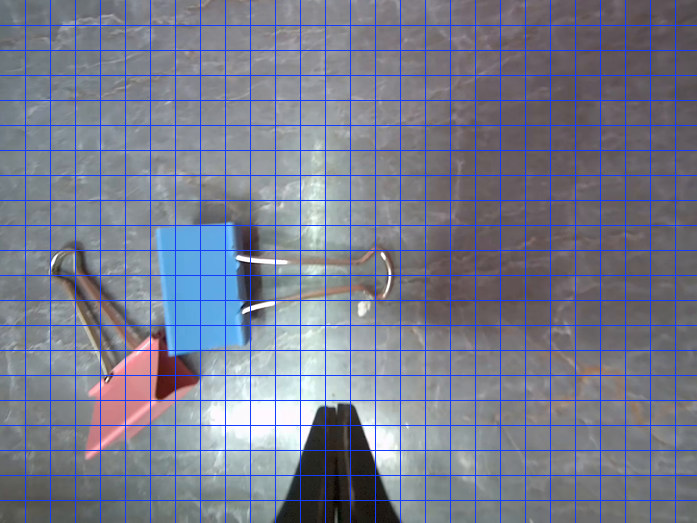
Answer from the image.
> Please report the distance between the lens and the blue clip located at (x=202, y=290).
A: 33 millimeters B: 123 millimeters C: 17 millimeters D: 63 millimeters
B: 123 millimeters
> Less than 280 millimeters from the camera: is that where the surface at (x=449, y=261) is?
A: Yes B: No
A: Yes
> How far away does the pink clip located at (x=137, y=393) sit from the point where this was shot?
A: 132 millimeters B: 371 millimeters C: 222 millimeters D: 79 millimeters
A: 132 millimeters
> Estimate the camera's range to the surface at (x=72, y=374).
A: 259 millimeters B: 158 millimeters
B: 158 millimeters
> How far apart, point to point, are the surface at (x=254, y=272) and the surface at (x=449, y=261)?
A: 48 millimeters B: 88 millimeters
B: 88 millimeters
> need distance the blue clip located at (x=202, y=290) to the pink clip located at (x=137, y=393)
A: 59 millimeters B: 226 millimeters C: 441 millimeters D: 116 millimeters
A: 59 millimeters
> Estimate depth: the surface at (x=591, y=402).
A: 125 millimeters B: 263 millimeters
A: 125 millimeters
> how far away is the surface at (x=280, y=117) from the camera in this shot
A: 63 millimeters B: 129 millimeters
B: 129 millimeters
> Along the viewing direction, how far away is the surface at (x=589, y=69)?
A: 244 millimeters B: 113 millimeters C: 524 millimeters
B: 113 millimeters
